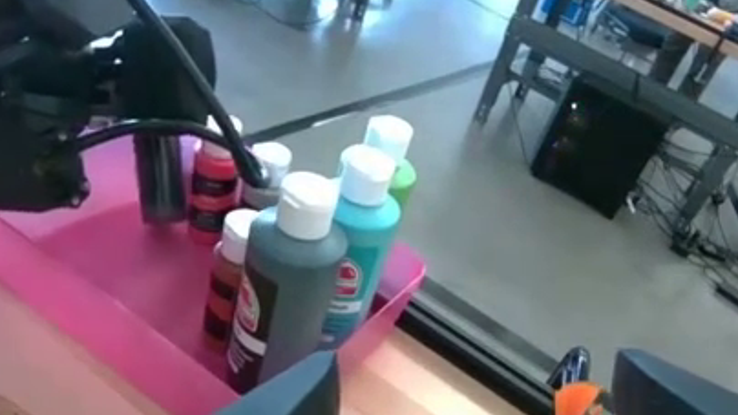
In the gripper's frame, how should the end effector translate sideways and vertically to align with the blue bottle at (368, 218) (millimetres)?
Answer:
48mm to the left / 29mm down
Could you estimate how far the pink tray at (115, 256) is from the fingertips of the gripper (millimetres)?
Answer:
406mm
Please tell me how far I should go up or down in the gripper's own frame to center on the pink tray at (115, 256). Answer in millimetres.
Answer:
82mm down
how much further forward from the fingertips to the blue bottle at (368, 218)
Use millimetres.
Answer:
222mm
